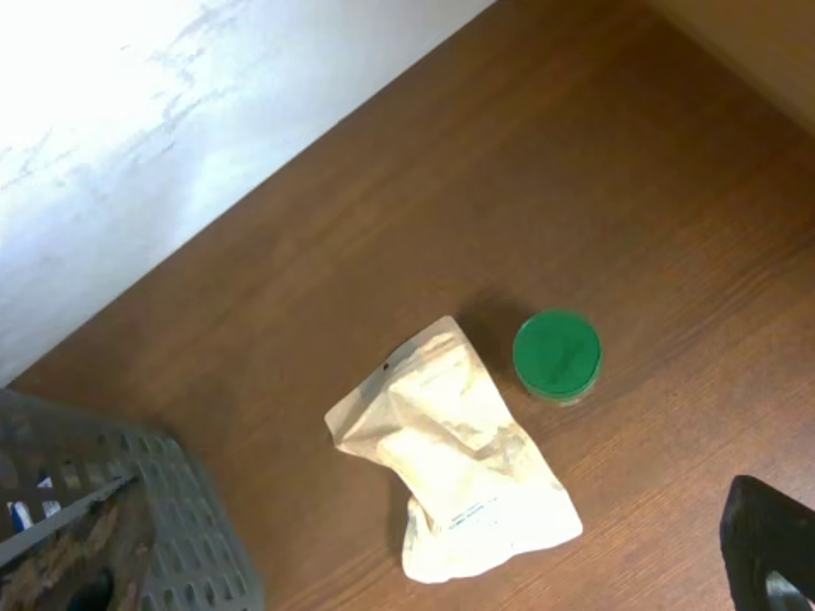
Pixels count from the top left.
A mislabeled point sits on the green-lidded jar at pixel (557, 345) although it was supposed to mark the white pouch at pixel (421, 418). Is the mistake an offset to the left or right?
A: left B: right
B
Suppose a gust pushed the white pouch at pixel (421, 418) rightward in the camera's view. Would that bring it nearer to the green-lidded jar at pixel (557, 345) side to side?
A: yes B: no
A
